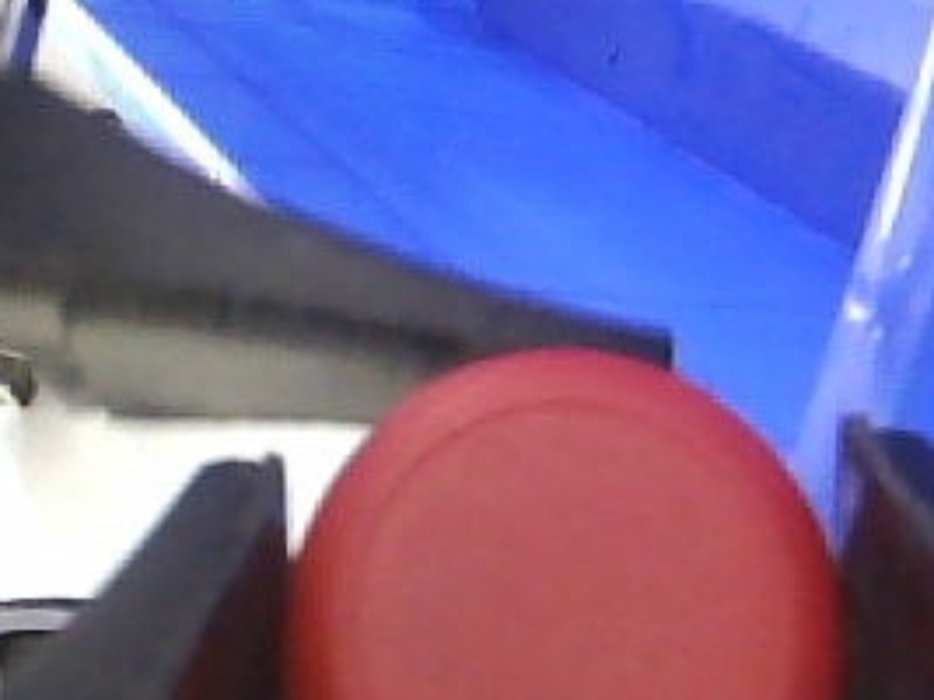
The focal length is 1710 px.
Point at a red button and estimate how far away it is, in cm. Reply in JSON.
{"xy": [568, 666], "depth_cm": 10.2}
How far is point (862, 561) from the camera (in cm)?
10.4
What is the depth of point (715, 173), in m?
0.462
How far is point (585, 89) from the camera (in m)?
0.520
